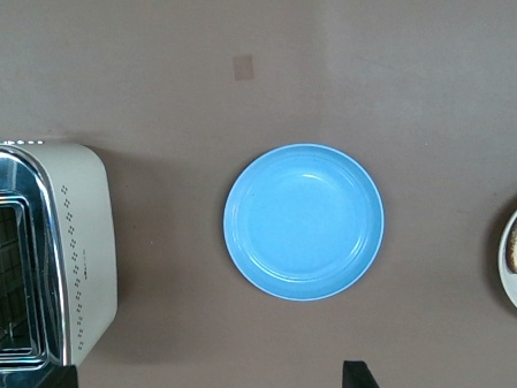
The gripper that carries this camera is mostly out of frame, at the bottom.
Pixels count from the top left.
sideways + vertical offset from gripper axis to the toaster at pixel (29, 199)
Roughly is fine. left: 0.18 meters, up: 0.05 meters
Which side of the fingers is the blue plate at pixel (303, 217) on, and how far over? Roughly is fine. right: 0.09 meters
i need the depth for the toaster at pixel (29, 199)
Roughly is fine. about 0.39 meters
